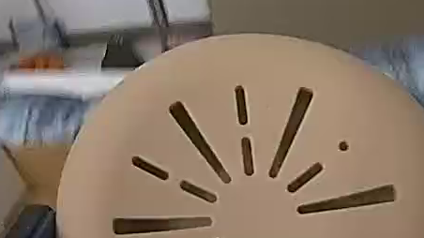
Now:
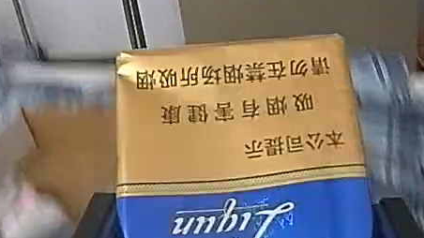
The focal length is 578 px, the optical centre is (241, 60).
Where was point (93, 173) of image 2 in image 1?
hidden
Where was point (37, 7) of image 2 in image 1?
out of view
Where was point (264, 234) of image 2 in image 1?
out of view
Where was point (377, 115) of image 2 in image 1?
out of view
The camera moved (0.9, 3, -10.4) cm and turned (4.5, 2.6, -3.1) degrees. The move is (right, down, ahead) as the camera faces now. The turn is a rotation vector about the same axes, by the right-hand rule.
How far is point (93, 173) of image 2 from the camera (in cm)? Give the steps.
Same point in image 1: hidden, so can't triangulate
Depth ≈ 39.9 cm
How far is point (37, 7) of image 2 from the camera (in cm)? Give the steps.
Same point in image 1: out of view, so can't triangulate
Depth ≈ 186.7 cm
